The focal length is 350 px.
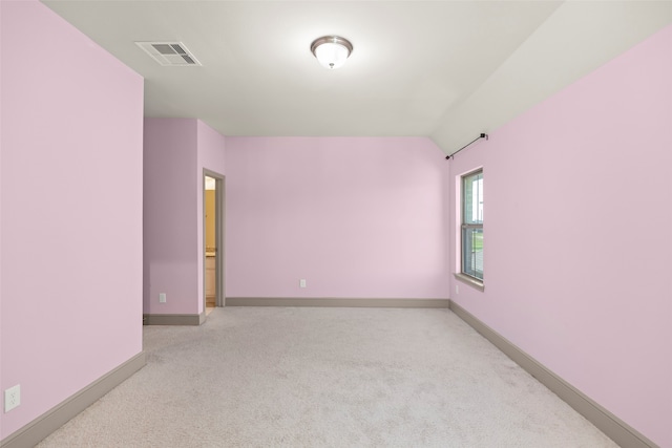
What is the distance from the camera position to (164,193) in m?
4.29

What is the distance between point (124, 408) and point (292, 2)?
2.84 meters

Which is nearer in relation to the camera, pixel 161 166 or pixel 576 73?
pixel 576 73

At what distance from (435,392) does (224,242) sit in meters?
3.65

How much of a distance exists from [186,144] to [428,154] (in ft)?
11.0

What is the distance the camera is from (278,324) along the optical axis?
4.32 m

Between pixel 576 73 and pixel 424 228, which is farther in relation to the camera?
pixel 424 228

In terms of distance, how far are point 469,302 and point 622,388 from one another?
7.83ft

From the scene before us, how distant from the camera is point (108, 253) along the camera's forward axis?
2613mm

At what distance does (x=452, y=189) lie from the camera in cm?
507

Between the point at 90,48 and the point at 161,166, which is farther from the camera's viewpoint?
the point at 161,166

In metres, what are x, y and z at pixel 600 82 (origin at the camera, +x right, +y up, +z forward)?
(1.66, 0.89, 2.18)

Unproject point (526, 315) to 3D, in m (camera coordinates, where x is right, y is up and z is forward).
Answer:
(1.67, -0.80, 3.05)

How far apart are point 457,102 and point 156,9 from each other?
2.88 meters

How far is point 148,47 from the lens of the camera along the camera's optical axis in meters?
2.52

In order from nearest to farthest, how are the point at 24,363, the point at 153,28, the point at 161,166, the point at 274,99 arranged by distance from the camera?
1. the point at 24,363
2. the point at 153,28
3. the point at 274,99
4. the point at 161,166

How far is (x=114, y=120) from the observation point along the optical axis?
2.68 m

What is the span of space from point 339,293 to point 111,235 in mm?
3253

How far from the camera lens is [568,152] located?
2.50 meters

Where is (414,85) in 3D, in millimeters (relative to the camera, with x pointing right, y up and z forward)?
(730, 1294, 3240)

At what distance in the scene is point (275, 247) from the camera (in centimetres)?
522

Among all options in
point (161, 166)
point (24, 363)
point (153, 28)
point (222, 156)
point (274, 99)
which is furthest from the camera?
point (222, 156)

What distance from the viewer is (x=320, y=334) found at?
3957 millimetres
